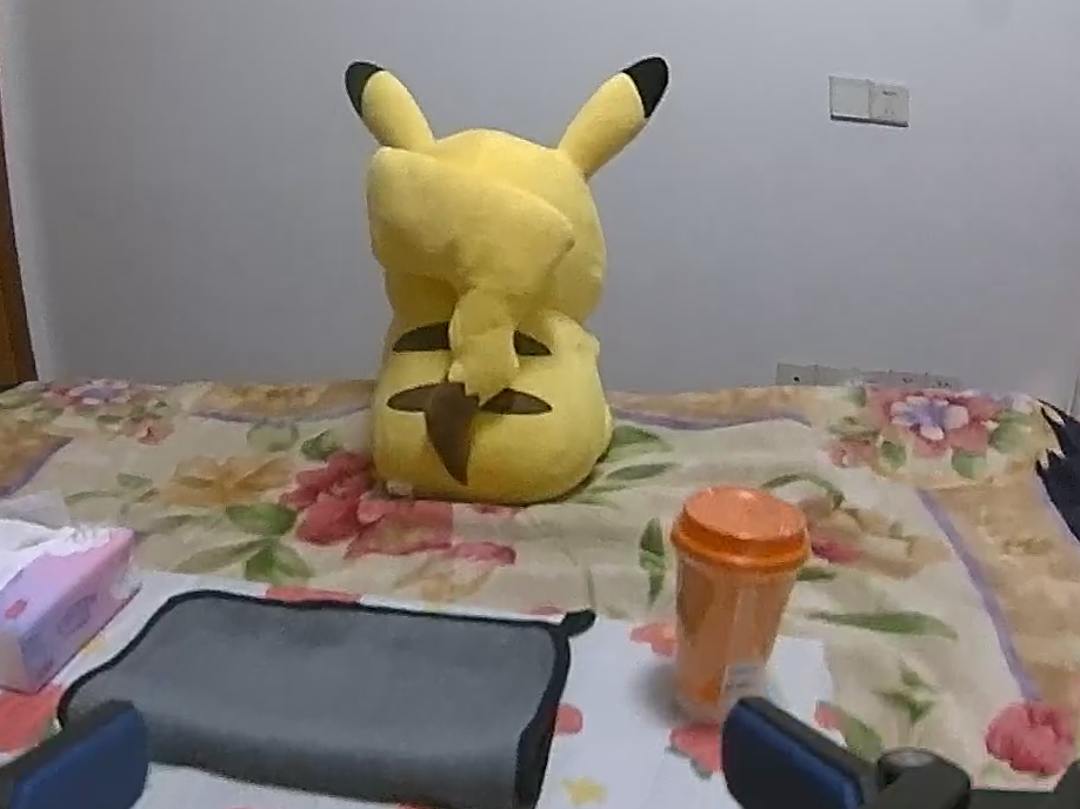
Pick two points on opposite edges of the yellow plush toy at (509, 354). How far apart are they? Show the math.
True span ≈ 36.1 cm
Opposite edges: (507, 135), (512, 504)
Apparent span = √((512 - 507)² + (504 - 135)²) = 369 px
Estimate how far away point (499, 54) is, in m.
1.590
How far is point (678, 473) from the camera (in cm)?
89.5
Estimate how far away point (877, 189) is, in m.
1.540
